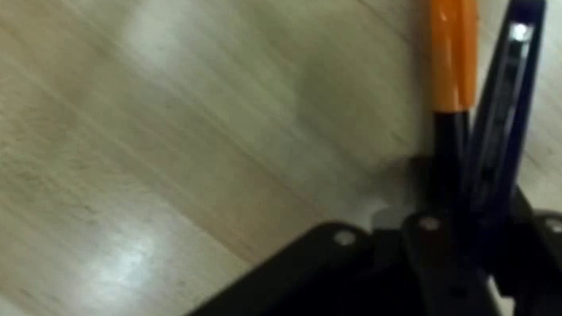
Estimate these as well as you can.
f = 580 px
Prompt: Compute the depth of the spot at pixel (x=549, y=117) in camera coordinates. Answer in inches.
Response: Looks like 6.3 inches.

Prompt: Is the spot at pixel (x=472, y=82) in excess of 4.6 inches from the lens? Write 1 for yes and 0 for no.
Response: 1

Prompt: how far away is the spot at pixel (x=353, y=123) from the camera in this shot
Answer in inches.
Response: Looks like 6.3 inches.

